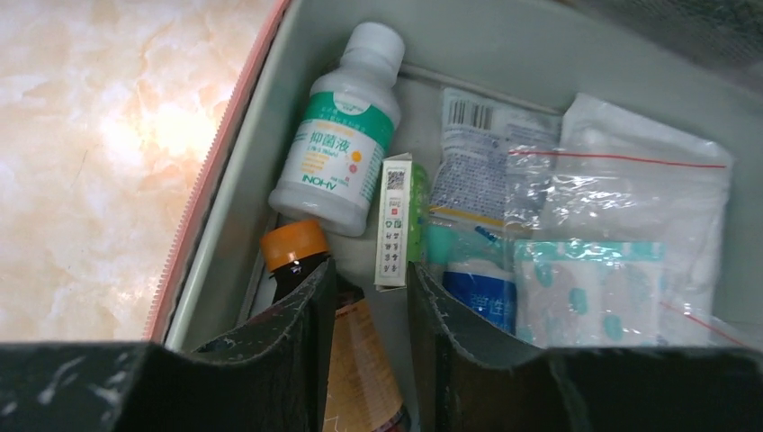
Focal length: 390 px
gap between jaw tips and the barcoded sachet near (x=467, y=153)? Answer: approx. 9.1 cm
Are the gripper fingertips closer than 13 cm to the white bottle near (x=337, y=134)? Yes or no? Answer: yes
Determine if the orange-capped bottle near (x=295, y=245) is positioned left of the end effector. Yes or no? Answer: yes
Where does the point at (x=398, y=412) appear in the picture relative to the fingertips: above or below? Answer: below
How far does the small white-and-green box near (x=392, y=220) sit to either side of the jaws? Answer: 0.9 cm right
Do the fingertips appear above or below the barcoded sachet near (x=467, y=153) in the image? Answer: below
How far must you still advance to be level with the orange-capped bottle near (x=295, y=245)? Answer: approx. 1.4 cm
